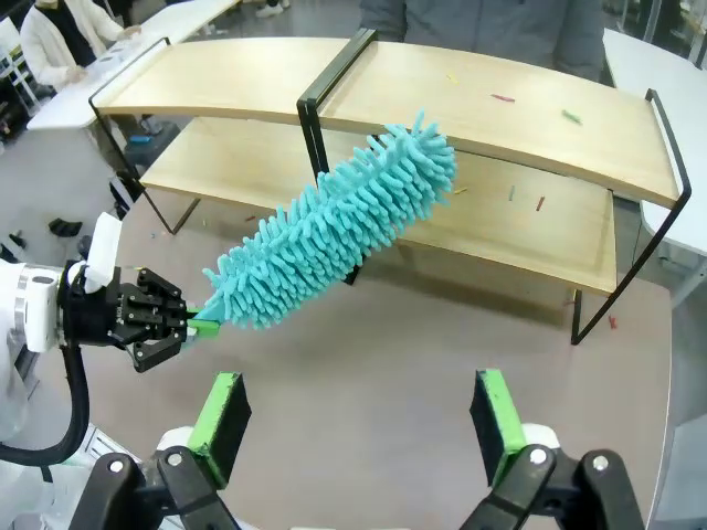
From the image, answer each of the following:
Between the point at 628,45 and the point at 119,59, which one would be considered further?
the point at 119,59

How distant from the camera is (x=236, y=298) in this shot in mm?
401

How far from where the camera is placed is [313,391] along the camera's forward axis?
1.931ft

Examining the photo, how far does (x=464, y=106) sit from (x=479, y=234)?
186mm

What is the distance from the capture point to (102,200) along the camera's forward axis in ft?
7.041

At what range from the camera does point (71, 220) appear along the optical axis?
209.6cm

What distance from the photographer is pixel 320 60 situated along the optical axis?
1.549 feet

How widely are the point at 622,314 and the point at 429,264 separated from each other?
36.3cm

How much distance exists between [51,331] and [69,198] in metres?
2.633

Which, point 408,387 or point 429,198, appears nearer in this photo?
point 429,198

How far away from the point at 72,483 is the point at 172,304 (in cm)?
50.9

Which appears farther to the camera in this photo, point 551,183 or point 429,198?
point 551,183

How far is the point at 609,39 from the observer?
1.118 metres

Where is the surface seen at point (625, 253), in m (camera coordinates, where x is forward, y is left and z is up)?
(1.368, -1.110, 0.073)

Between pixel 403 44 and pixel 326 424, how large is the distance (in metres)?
0.547

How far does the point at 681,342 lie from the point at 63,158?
411.7 cm

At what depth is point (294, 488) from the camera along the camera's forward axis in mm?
511

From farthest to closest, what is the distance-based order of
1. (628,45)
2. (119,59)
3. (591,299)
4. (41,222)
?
(41,222) > (119,59) > (628,45) > (591,299)

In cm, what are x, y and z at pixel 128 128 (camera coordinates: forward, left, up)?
(183.1, 122.5, 77.6)

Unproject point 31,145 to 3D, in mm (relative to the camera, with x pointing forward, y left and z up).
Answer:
(2835, 3158, 1235)

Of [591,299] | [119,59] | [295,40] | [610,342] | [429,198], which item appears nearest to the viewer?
[429,198]

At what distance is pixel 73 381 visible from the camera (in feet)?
1.050

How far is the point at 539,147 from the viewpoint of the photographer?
0.343m
